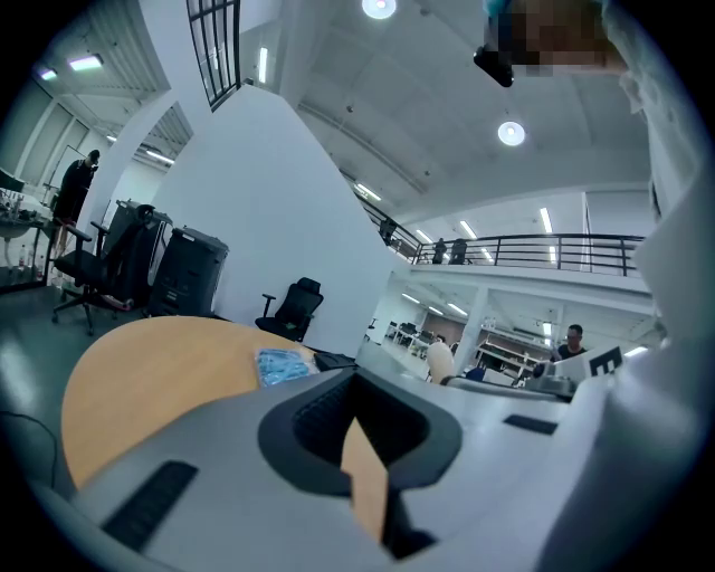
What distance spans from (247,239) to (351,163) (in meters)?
5.489

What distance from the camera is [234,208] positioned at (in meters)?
1.728

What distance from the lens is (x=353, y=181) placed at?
19.784 feet

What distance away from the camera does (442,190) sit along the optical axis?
15.485 ft

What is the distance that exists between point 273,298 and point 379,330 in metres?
4.436

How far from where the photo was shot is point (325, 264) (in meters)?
2.394

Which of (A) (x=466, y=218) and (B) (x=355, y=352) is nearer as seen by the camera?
(B) (x=355, y=352)

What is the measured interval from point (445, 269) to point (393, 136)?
4.132 metres

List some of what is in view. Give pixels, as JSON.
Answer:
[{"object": "soap", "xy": [442, 362]}]

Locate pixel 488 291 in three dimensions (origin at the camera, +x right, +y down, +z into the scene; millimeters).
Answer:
(2607, 93, 2841)

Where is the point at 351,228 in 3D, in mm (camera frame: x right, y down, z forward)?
(-85, -892, 2509)

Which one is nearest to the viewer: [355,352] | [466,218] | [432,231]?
[355,352]

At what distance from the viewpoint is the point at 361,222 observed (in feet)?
8.434

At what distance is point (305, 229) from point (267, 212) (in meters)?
0.548

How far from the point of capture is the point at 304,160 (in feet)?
6.635

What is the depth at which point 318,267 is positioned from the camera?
2357 millimetres

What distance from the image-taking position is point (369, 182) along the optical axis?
6168 mm
